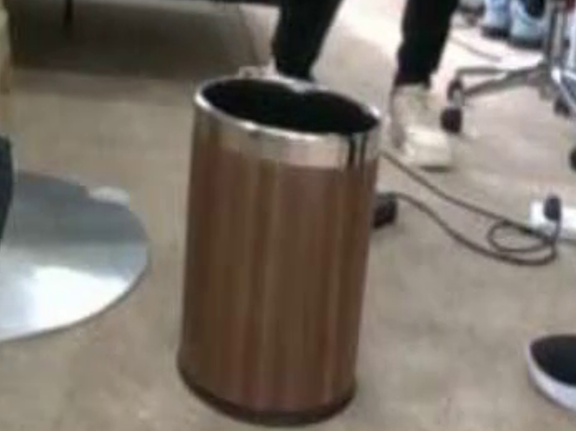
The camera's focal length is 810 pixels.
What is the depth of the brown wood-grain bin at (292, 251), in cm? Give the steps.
Actual span ≈ 22.0 cm
Edge pixels: (185, 244), (367, 256)
Span in the image = √((367 − 185)² + (256 − 244)²) = 182 px
Depth = focal length × actual span ÷ span in the image = 810 × 22.0 ÷ 182 = 97.9 cm
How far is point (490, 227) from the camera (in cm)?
161.0
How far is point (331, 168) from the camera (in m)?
0.909
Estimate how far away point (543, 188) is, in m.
1.856
